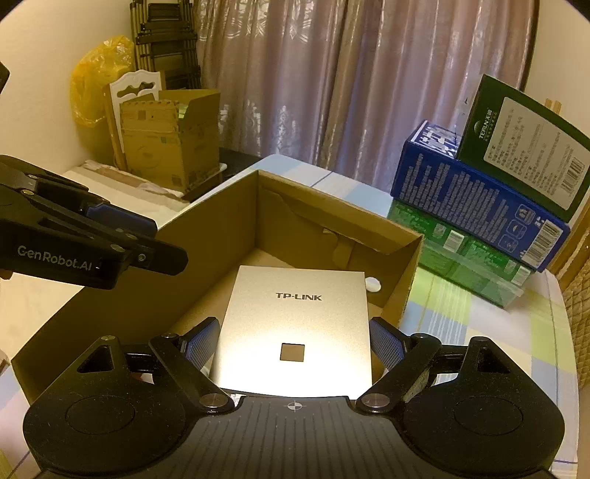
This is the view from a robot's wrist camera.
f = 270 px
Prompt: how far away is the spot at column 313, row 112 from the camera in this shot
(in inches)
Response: About 53.0 in

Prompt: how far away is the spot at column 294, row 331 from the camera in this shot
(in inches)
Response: About 5.4 in

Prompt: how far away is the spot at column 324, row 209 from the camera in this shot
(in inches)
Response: About 12.1 in

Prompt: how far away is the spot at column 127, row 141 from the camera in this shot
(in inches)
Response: About 39.7 in

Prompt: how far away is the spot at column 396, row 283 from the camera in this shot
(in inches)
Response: About 12.4 in

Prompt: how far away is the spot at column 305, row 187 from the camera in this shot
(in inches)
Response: About 12.1 in

